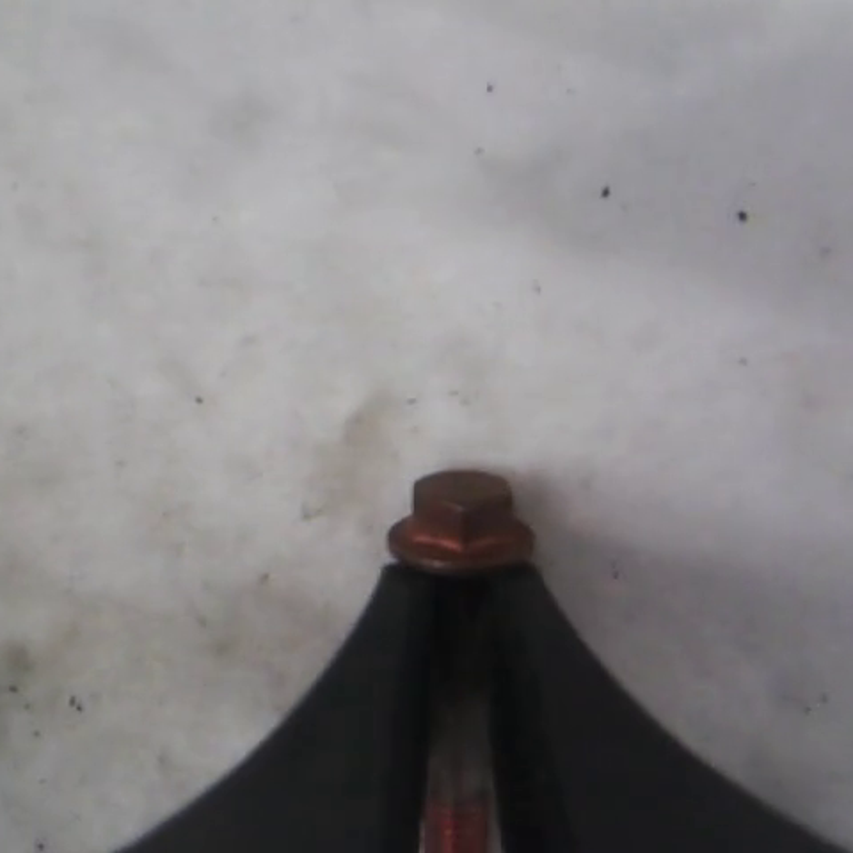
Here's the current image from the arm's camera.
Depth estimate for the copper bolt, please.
11.1 centimeters
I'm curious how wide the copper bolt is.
1.6 centimeters
